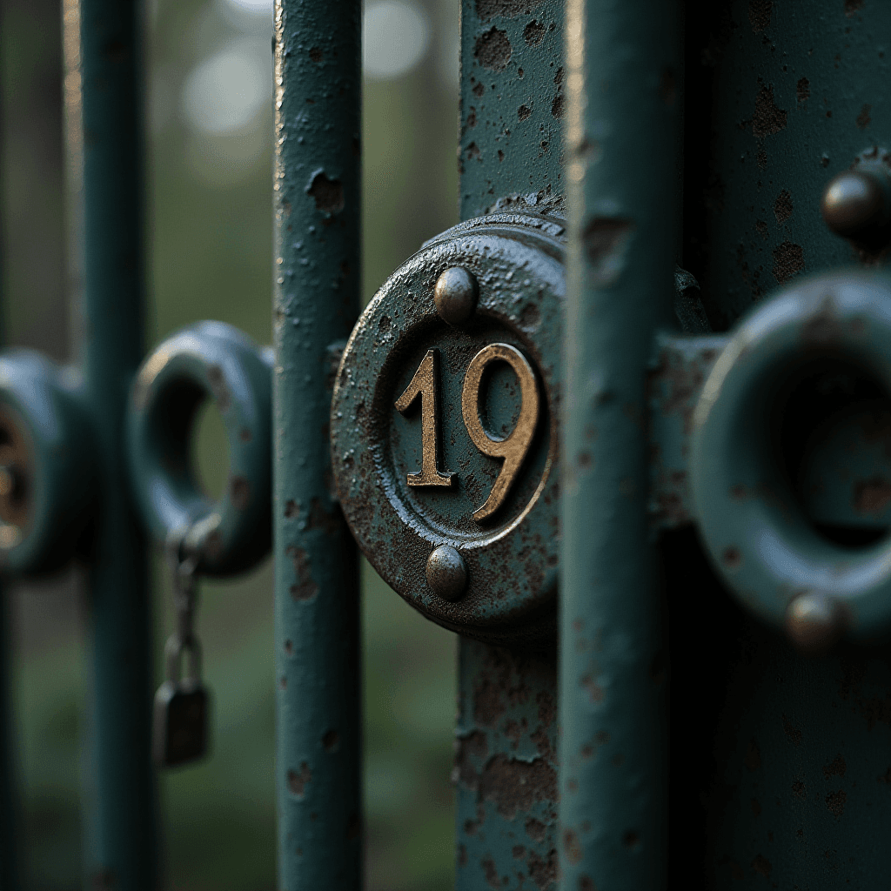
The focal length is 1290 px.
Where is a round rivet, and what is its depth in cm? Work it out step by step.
Position in the image: (814, 621)
Edge pixels: (789, 637), (841, 604)
Size in the image = √((841 − 789)² + (637 − 604)²) = 62 px
Real size ≈ 1.1 cm
Depth = focal length × real size / size in the image = 1290 × 1.1 / 62 = 22.9 cm
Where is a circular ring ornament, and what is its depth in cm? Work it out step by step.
Position in the image: (458, 428)
Edge pixels: (455, 627), (470, 221)
Size in the image = √((470 − 455)² + (627 − 221)²) = 406 px
Real size ≈ 9.6 cm
Depth = focal length × real size / size in the image = 1290 × 9.6 / 406 = 30.5 cm
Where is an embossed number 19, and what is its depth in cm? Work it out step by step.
Position in the image: (472, 421)
Edge pixels: (474, 358), (478, 521)
Size in the image = √((478 − 474)² + (521 − 358)²) = 163 px
Real size ≈ 3.8 cm
Depth = focal length × real size / size in the image = 1290 × 3.8 / 163 = 30.1 cm
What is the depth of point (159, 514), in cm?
42.8
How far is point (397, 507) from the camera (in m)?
0.317
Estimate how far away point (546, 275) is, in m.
0.288
